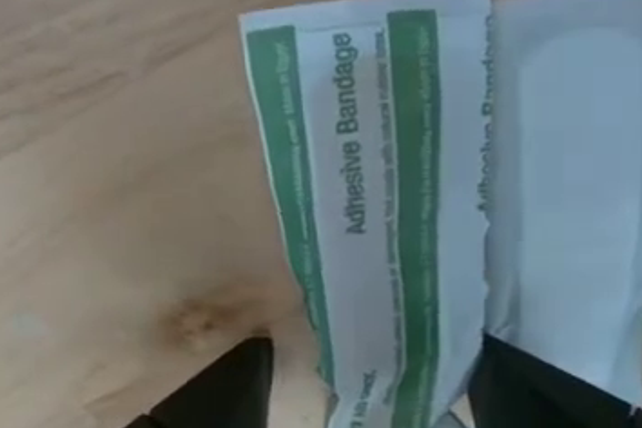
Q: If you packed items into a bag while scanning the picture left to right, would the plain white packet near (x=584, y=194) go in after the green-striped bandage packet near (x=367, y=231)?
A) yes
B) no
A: A
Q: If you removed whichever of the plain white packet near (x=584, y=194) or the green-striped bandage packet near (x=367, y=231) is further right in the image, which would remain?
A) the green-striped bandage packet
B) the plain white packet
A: A
